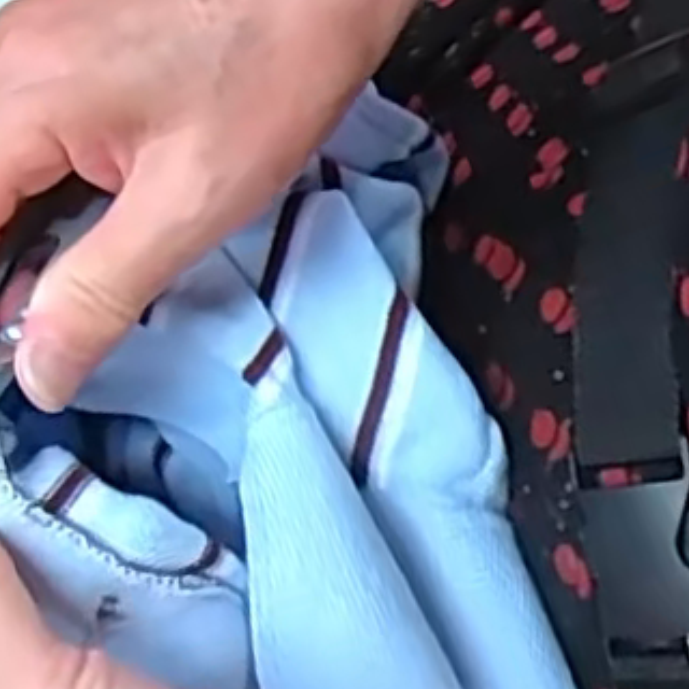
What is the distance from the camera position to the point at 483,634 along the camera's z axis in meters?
0.294

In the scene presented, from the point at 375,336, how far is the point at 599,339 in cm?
5.1

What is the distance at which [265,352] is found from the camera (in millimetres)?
290

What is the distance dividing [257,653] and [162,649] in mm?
19

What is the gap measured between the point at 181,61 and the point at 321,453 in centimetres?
9.4

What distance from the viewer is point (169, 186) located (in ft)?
0.789

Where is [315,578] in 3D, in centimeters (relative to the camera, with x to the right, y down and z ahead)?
(-0.6, 4.8, 26.8)

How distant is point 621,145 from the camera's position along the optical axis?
31.2cm

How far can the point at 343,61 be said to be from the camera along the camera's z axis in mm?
248

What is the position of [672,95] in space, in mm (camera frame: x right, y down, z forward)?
(76, -58, 301)

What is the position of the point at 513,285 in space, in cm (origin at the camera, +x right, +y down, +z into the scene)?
(4.1, -1.5, 31.5)

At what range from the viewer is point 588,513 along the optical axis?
29.5 centimetres

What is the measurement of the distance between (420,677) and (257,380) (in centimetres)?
7.0

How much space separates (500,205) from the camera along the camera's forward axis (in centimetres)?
33.1

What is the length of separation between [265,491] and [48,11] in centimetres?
11.1

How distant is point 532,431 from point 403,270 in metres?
0.058

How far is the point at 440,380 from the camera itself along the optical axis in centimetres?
29.5

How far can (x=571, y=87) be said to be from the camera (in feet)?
1.098
